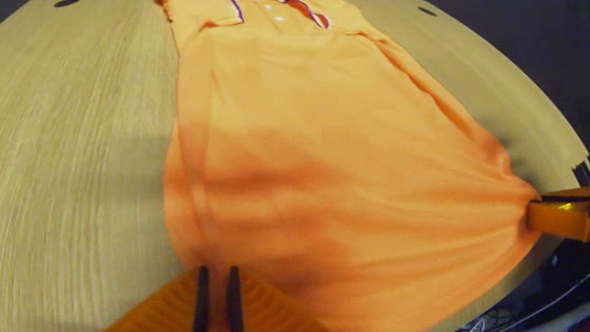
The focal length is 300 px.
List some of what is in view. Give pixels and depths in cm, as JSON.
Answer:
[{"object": "wooden counter", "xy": [26, 166], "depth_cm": 14.9}, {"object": "orange short-sleeved polo shirt", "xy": [328, 166], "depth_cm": 20.3}]

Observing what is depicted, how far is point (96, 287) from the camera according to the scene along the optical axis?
0.396ft

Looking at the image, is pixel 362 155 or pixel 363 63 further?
pixel 363 63

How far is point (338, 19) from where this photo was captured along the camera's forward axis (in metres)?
0.373

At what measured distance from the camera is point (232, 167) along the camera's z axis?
0.618ft

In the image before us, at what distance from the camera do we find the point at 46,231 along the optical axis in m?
0.128

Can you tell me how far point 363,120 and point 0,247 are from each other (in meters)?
0.296

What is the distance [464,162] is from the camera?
24.2 cm

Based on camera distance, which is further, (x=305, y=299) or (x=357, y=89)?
(x=357, y=89)

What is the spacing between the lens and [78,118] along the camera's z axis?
0.188 metres

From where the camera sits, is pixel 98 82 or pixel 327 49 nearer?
pixel 98 82

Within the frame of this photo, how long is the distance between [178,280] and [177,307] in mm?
24

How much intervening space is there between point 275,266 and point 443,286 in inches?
4.66

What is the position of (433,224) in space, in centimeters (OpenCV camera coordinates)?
(10.2, 4.7, 19.2)

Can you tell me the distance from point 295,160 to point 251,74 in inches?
4.51

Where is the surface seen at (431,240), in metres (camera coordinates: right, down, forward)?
(0.099, 0.058, 0.185)

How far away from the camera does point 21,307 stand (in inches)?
3.67

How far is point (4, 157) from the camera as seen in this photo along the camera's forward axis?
14.5cm
